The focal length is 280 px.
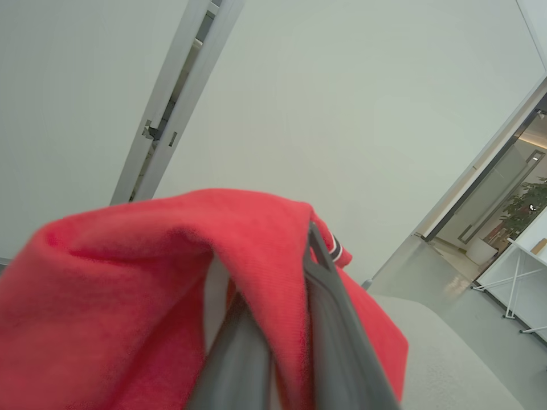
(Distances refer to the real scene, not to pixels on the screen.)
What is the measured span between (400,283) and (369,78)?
2.229 m

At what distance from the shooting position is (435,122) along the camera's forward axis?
84.8cm

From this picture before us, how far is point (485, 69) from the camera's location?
0.800 m

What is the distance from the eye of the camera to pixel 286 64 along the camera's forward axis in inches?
24.17

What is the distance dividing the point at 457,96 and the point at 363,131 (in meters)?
0.333

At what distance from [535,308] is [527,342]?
42.5 centimetres

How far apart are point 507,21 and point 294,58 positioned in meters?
0.654

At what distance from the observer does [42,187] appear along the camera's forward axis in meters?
0.581

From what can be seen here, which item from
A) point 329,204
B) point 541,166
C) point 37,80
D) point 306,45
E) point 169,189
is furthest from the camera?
point 541,166

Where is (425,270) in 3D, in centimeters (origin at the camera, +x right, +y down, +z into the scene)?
(174.1, 74.6, 312.3)

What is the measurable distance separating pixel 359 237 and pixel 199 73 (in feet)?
2.526

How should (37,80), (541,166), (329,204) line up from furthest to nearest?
(541,166) > (329,204) > (37,80)

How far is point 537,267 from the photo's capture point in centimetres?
292.4

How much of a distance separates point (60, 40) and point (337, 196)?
2.446ft

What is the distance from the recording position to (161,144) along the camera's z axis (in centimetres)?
62.4

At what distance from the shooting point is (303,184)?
2.661 ft

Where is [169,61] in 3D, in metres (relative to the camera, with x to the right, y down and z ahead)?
(-0.201, -0.278, 0.541)

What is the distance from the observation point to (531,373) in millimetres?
2156

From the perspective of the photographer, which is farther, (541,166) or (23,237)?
(541,166)

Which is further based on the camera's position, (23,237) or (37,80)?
(23,237)

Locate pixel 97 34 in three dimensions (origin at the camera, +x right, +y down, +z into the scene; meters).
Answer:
(-0.306, -0.298, 0.480)

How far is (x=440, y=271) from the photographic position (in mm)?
3340

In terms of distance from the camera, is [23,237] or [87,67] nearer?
[87,67]
